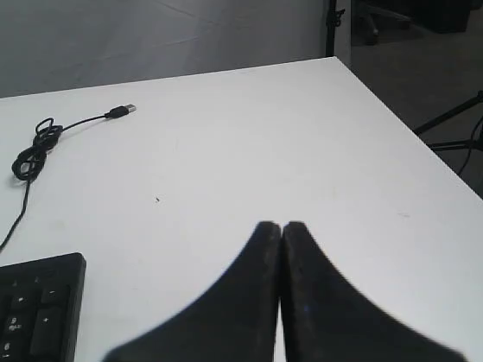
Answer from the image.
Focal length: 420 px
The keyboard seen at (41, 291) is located 25.1 cm from the end effector's fingertips.
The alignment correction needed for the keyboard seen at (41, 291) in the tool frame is 16.3 cm left and 12.0 cm down.
